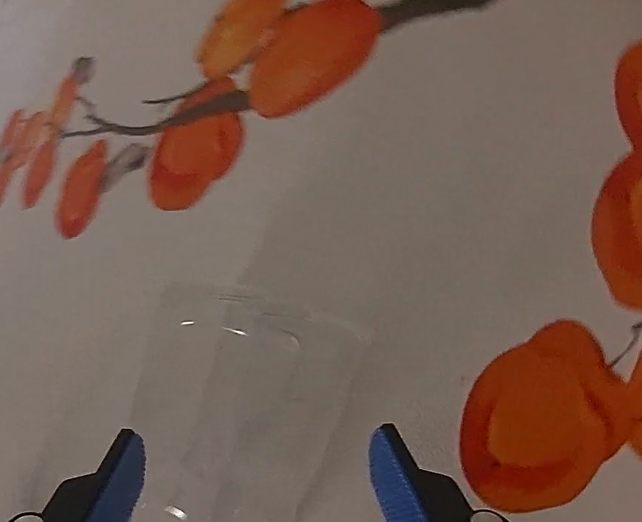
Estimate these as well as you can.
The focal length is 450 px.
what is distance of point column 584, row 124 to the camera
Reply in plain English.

I'd estimate 12.1 centimetres.

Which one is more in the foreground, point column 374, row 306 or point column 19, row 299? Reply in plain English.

The closer one is point column 374, row 306.

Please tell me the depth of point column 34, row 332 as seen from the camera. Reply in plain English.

The camera is 25.4 centimetres from point column 34, row 332.

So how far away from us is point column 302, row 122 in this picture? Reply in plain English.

Looks like 17.3 centimetres.

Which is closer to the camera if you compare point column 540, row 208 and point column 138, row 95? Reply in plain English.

The closer one is point column 540, row 208.

